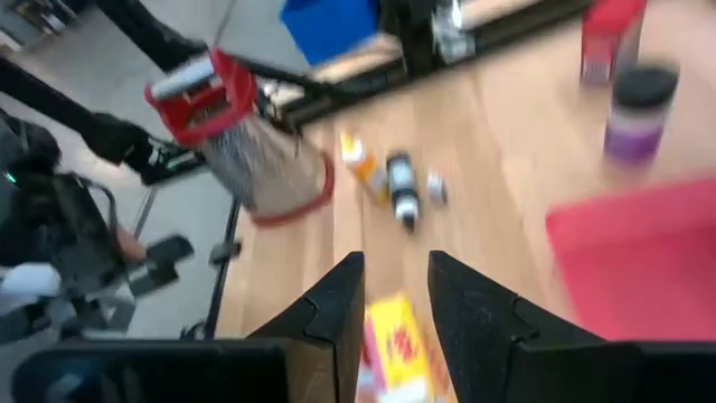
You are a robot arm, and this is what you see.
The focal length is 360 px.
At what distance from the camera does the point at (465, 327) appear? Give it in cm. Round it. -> 8
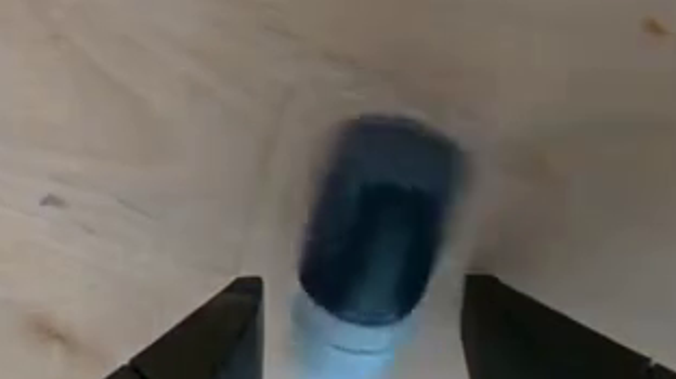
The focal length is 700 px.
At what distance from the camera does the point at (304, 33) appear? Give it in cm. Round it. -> 9
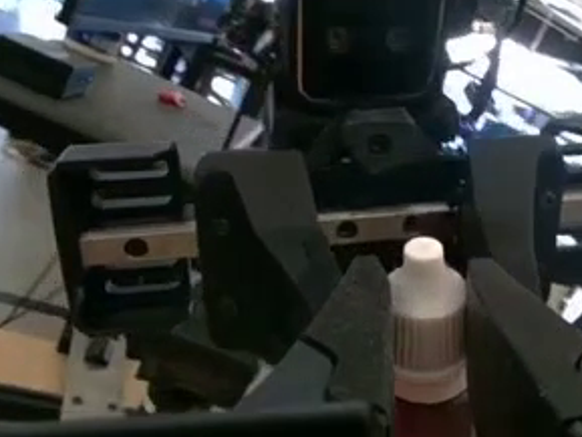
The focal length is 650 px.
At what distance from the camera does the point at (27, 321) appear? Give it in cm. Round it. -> 224
